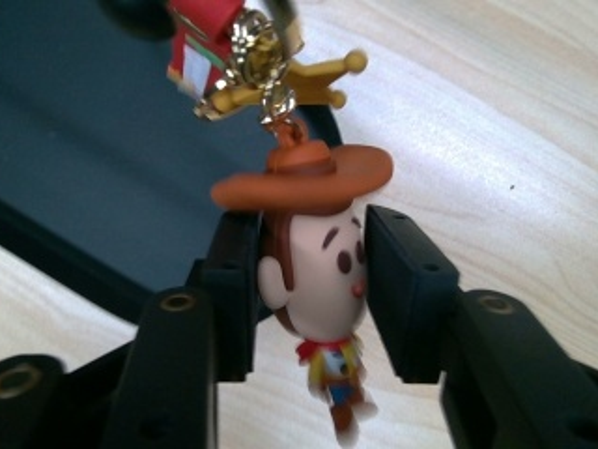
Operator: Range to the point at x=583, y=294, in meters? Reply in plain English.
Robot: The estimated depth of the point at x=583, y=294 from the camera is 0.225 meters.
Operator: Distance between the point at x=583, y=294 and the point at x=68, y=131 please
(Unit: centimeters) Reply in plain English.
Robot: The point at x=68, y=131 lies at a distance from the point at x=583, y=294 of about 29.5 centimeters.
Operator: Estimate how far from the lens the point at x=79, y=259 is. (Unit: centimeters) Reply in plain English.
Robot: The estimated depth of the point at x=79, y=259 from the camera is 22.3 centimeters.
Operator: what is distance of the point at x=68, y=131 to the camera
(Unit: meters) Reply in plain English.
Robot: The point at x=68, y=131 is at a depth of 0.219 meters.
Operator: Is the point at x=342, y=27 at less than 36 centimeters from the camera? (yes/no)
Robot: Yes.
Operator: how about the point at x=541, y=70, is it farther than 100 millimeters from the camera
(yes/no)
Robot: Yes.
